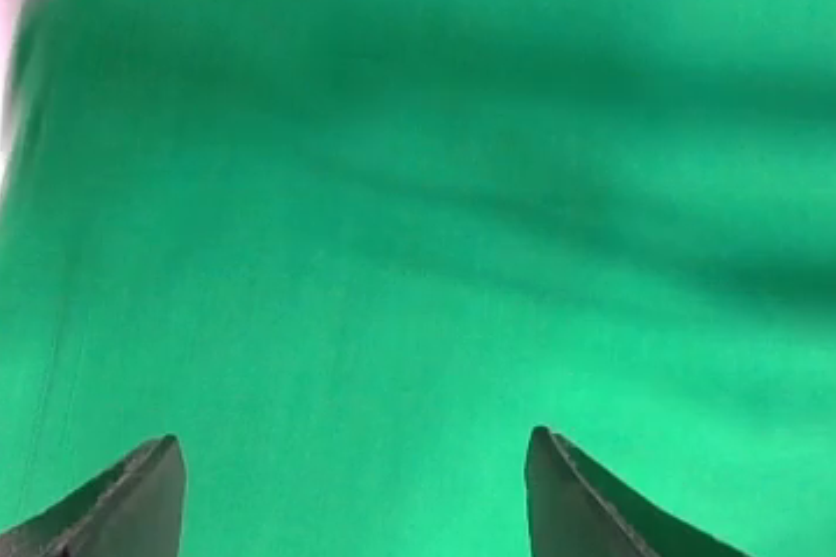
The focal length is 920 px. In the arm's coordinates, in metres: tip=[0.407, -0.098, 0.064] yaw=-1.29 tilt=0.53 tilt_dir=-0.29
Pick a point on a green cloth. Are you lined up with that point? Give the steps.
Green cloth: at (639, 115)
Spot straight below the gripper: (282, 337)
Gap right in the picture ≈ 0.078 m
Gap up in the picture ≈ 0.042 m
Picture right, in the arm's axes = (cos(yaw), sin(yaw)) = (cos(-1.29), sin(-1.29)) = (0.277, -0.961)
Picture up, in the arm's axes = (-sin(yaw), cos(yaw)) = (0.961, 0.277)
Move = gap right × picture right + gap up × picture up = 0.078 × (0.277, -0.961) + 0.042 × (0.961, 0.277) = (0.062, -0.063) m
Goal = tip + move = (0.407, -0.098) + (0.062, -0.063) = (0.469, -0.161) m
Length of the move = √(0.062² + (-0.063)²) = 0.088 m
Lined up (within 0.02 m)? 0.088 ≥ 0.02, so no
